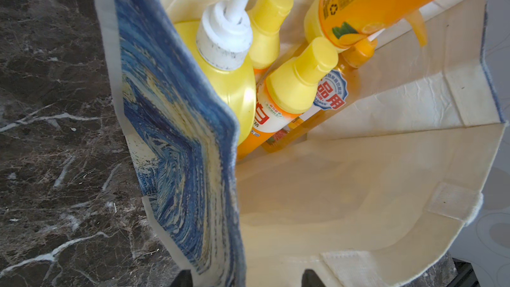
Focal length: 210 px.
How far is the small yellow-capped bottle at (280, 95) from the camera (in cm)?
19.3
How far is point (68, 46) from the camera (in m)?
0.325
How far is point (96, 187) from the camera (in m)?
0.292
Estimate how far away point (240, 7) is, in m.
0.119
